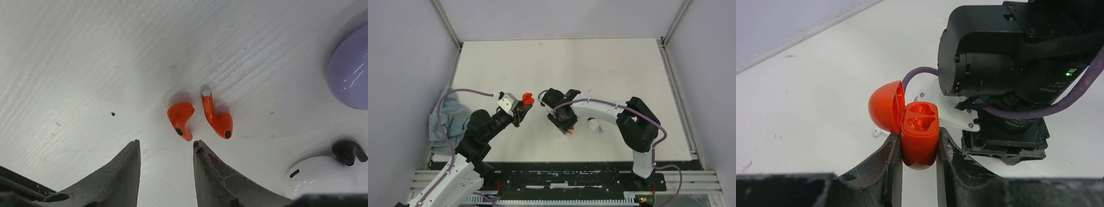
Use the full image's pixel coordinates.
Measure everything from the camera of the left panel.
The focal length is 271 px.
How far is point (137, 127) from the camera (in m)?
0.18
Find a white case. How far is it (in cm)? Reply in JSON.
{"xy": [319, 173], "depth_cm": 18.4}
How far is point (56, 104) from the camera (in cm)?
16.4
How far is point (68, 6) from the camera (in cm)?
12.6
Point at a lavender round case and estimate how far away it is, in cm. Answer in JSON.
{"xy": [360, 74], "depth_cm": 12.9}
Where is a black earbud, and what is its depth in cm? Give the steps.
Location: (349, 151)
Opposite edges: (336, 159), (360, 146)
Size in the image = √((360 − 336)² + (159 − 146)²) = 27 px
Actual size ≈ 1.9 cm
Distance from the camera = focal length × actual size / size in the image = 271 × 1.9 / 27 = 19.1 cm
